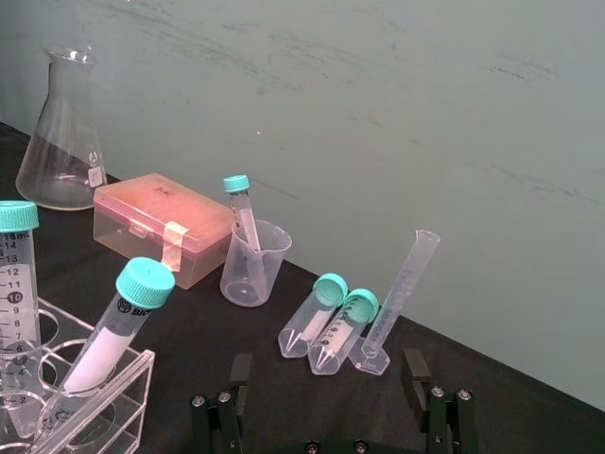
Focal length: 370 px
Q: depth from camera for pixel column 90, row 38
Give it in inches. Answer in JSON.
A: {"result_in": 28.8}
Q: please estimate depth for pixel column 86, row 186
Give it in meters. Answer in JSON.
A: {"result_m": 0.382}
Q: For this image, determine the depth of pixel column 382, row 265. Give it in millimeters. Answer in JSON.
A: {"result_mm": 669}
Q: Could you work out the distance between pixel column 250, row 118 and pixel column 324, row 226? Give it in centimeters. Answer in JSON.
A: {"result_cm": 23.5}
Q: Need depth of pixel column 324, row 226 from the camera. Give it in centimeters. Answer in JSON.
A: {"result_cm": 68.3}
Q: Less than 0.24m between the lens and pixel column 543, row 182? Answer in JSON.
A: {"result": false}
